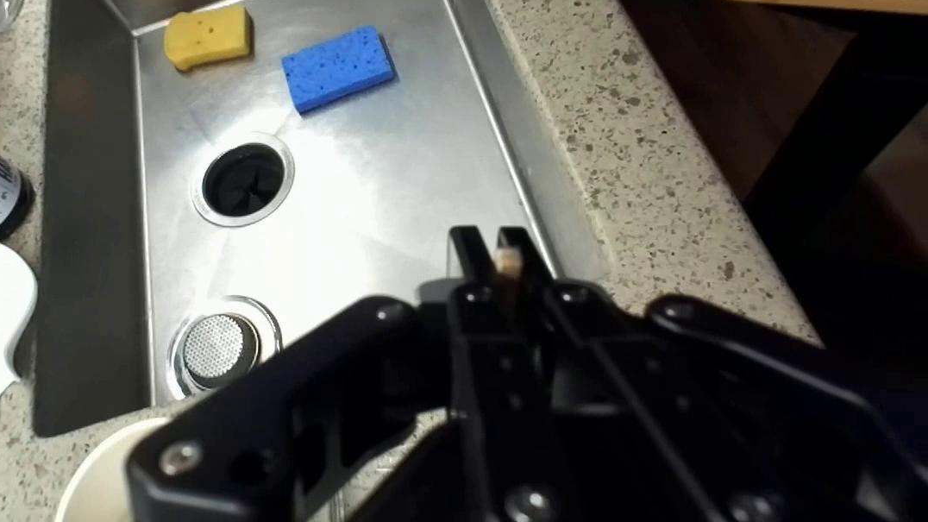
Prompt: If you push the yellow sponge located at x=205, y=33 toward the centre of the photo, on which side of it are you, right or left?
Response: left

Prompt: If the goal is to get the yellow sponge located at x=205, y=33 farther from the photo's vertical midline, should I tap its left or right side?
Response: right

